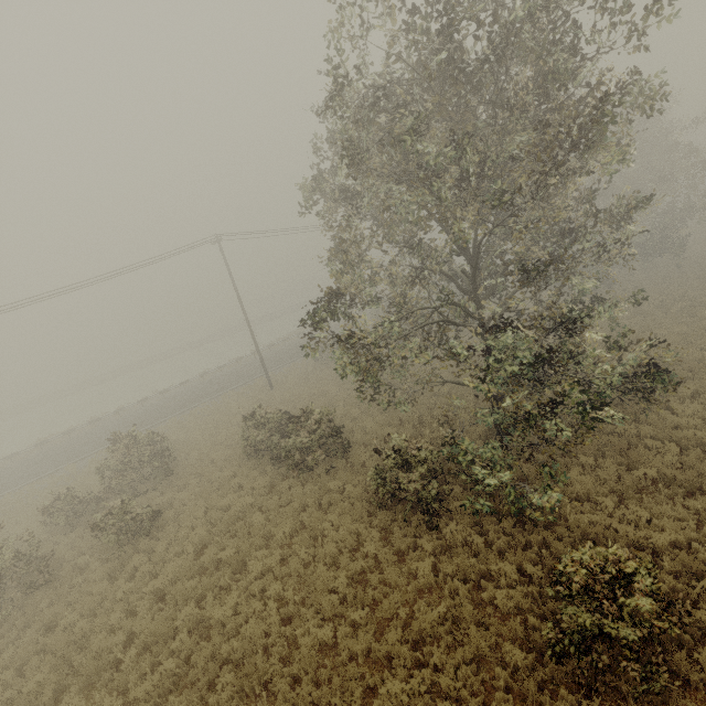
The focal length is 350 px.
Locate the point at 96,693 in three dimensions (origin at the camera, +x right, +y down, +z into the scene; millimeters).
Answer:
(-6426, 8526, 8844)

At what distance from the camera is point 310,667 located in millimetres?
8445

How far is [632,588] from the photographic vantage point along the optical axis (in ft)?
26.8

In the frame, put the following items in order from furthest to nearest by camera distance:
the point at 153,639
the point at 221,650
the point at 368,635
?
the point at 153,639 → the point at 221,650 → the point at 368,635

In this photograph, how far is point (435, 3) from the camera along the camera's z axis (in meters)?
7.27

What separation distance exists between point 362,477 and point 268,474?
484 centimetres

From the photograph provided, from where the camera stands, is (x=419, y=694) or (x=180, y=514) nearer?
(x=419, y=694)

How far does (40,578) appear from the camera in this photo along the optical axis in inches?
530

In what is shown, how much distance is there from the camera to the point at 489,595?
875 cm

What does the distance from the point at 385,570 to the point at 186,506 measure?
1024 centimetres

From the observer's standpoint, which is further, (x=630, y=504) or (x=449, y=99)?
(x=630, y=504)

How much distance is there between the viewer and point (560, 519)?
409 inches

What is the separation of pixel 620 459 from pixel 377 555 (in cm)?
846

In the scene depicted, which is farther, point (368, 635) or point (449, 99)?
point (368, 635)

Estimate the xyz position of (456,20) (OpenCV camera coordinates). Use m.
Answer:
(1.85, -5.97, 6.34)

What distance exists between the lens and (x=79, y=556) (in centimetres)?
1505

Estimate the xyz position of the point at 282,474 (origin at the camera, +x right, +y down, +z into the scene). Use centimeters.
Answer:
(-331, 576, 1669)

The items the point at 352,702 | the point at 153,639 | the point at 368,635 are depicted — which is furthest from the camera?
the point at 153,639

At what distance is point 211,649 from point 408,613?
16.8ft

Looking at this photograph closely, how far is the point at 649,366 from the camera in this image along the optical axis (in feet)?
34.7

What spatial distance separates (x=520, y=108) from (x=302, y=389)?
20893 mm
